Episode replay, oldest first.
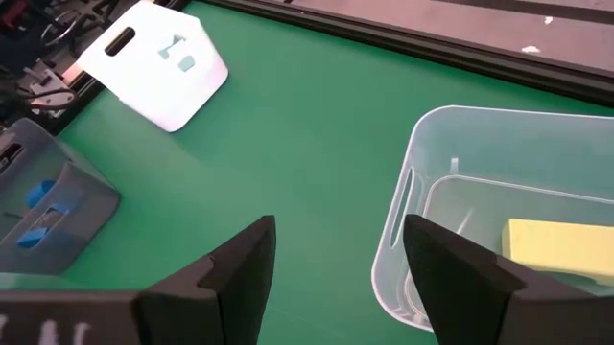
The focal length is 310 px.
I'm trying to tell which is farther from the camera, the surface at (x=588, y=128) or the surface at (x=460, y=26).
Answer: surface at (x=460, y=26)
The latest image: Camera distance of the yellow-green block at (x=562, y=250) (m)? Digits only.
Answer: 0.18
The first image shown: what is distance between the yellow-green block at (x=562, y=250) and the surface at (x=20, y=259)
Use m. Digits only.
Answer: 0.48
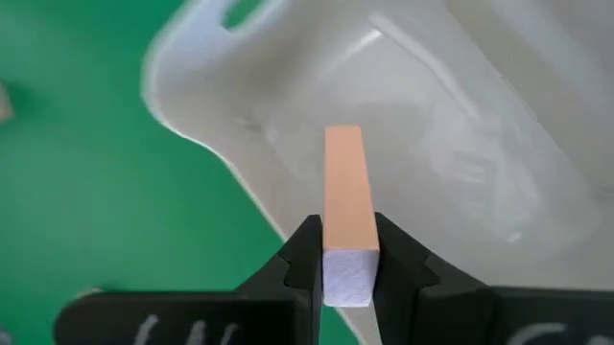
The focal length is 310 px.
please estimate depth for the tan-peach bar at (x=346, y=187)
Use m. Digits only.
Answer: 0.10
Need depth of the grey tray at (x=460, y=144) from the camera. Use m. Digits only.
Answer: 0.16
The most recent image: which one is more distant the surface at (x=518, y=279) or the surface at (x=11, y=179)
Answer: surface at (x=11, y=179)
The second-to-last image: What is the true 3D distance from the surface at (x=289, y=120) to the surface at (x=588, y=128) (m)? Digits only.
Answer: 0.26
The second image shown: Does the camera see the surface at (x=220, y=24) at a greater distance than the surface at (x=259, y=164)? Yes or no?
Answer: No.
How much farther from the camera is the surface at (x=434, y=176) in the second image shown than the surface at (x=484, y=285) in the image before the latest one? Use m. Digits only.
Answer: 0.10
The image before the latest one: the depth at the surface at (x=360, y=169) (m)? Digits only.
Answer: 0.29
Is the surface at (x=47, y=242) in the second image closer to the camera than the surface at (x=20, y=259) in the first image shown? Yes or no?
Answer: Yes.
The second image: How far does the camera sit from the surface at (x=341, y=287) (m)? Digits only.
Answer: 0.09
